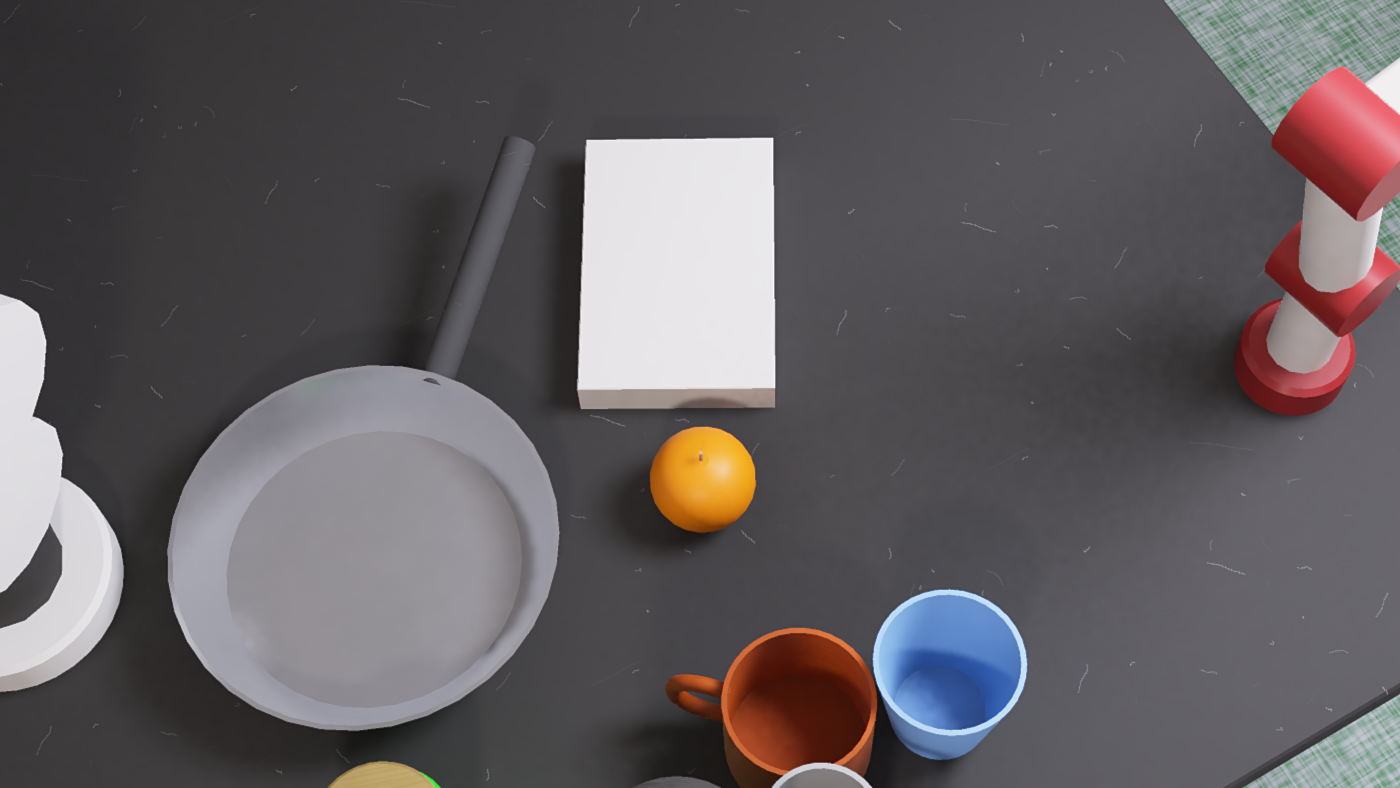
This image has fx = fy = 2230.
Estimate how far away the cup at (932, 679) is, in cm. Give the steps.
True size ≈ 9.2 cm
Opposite edges: (891, 721), (1001, 611)
Size in pixels = sqrt((1001 - 891)^2 + (721 - 611)^2) = 156 px
Depth = focal length * true size / size in pixels = 2230 * 9.2 / 156 = 131.5 cm
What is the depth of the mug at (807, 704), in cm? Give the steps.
True size ≈ 10.8 cm
Opposite edges: (700, 716), (876, 697)
Size in pixels = sqrt((876 - 700)^2 + (716 - 697)^2) = 177 px
Depth = focal length * true size / size in pixels = 2230 * 10.8 / 177 = 136.1 cm
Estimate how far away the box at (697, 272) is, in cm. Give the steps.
True size ≈ 12.5 cm
Opposite edges: (581, 274), (773, 272)
Size in pixels = sqrt((773 - 581)^2 + (274 - 272)^2) = 192 px
Depth = focal length * true size / size in pixels = 2230 * 12.5 / 192 = 145.2 cm
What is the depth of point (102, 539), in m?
1.376
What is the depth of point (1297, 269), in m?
1.309
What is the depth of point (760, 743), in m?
1.338
